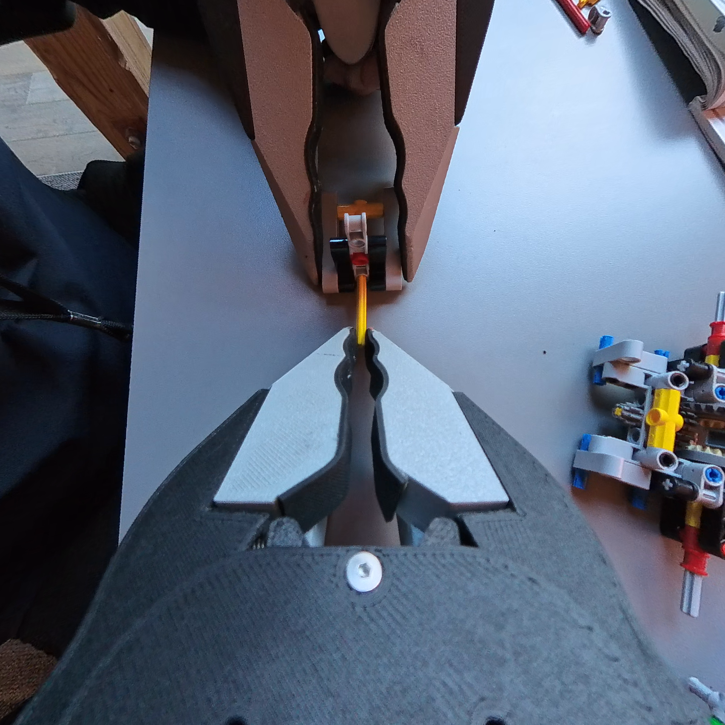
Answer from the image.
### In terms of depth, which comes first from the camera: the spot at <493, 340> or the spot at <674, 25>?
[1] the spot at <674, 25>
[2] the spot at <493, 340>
[2]

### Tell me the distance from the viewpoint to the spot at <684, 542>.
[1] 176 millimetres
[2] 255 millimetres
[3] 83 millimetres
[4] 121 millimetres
[4]

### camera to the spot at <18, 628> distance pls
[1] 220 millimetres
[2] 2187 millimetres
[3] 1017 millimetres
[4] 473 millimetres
[1]

